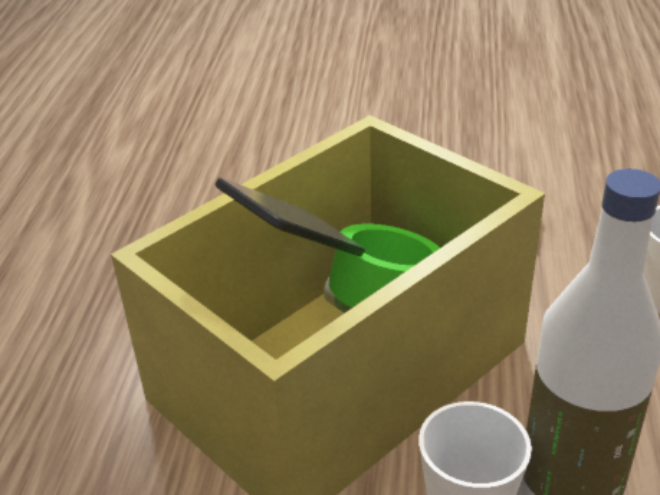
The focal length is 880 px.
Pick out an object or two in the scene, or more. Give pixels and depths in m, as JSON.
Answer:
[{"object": "bottle", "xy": [594, 376], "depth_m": 0.567}, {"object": "cup", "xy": [473, 458], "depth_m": 0.692}, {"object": "phone", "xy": [289, 218], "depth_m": 0.683}]

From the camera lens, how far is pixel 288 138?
1169 millimetres

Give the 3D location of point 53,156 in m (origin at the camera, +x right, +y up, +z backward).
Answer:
(-0.368, 0.122, -1.159)

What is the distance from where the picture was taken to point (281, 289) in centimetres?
85.8

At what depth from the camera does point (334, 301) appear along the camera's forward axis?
86.9 cm

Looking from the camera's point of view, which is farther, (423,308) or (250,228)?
(250,228)

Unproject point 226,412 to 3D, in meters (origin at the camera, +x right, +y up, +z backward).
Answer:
(-0.079, -0.126, -0.673)

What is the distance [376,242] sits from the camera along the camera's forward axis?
85.5cm

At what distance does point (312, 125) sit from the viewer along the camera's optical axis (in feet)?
3.914

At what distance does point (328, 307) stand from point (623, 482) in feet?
1.130

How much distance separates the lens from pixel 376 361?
66.9cm

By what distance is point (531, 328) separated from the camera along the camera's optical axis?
2.838 ft

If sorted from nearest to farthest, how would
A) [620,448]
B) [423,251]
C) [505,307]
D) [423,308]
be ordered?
[620,448] → [423,308] → [505,307] → [423,251]

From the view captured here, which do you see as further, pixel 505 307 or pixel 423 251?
pixel 423 251

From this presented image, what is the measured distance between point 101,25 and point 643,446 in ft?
3.719

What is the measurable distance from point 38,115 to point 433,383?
77.3 centimetres

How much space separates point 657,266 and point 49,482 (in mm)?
586

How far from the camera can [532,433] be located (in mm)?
641
